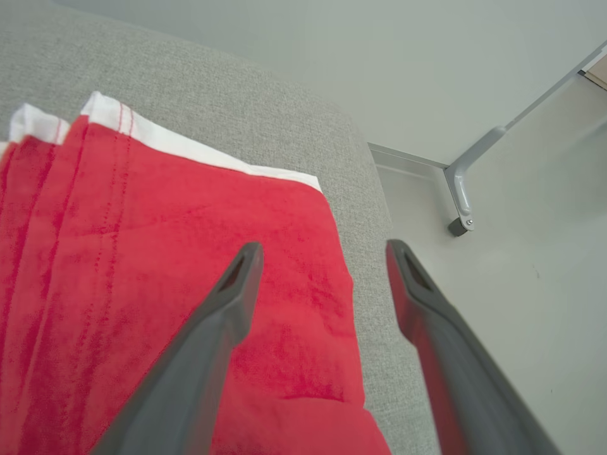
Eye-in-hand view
From where this photo was taken, how far away is the white hem at (192,148)? Tell me briefly.

Close to 7.9 inches.

camera to the spot at (286,412) distance pls
Tell me briefly.

Estimated at 5.6 inches.

Report the depth value at the spot at (477,16). Tell me briefly.

Estimated at 21.7 inches.

